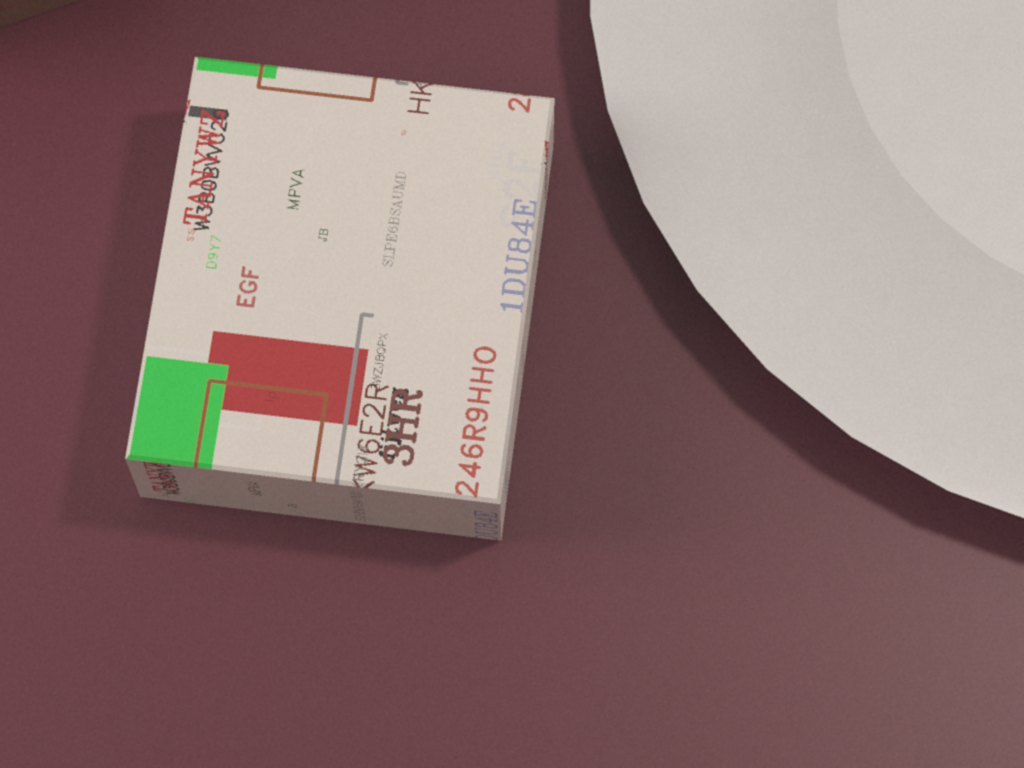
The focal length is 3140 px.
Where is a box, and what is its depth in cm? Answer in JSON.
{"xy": [344, 299], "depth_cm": 63.9}
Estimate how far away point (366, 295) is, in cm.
63.9
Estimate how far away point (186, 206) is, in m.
0.646
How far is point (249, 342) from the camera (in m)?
0.636
